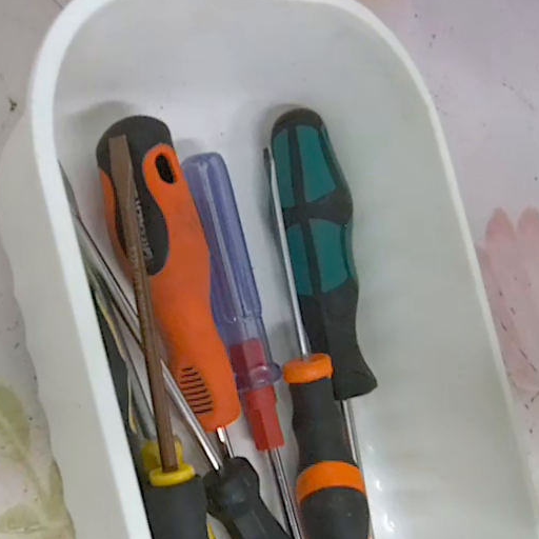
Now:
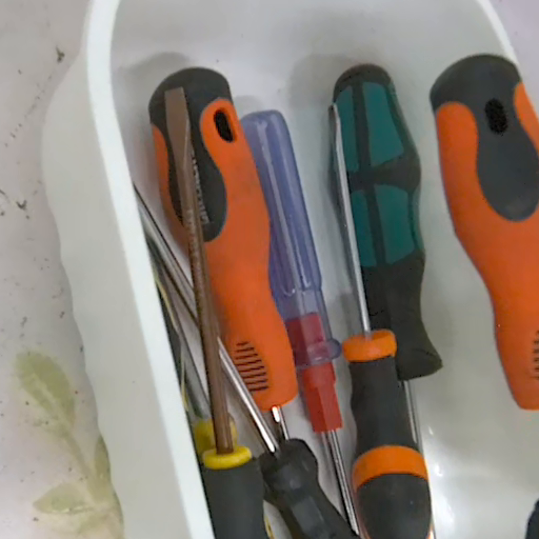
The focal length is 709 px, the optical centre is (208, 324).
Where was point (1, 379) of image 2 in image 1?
out of view
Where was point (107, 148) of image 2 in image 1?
[51, 194]
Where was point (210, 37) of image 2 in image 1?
[152, 87]
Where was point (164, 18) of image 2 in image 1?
[108, 71]
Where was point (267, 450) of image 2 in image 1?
[212, 467]
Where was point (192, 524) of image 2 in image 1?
[132, 534]
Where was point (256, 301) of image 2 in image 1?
[199, 329]
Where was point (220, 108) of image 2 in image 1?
[161, 153]
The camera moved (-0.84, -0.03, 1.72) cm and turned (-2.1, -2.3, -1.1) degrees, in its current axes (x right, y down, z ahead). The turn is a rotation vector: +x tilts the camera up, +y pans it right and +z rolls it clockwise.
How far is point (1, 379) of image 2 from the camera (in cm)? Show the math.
Same point in image 1: out of view, so can't triangulate
Depth by eye ≈ 20.1 cm
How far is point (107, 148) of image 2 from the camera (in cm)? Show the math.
Same point in image 1: (51, 194)
Lens distortion: small, but non-square pixels can throw off triangulation
Depth by eye ≈ 15.2 cm
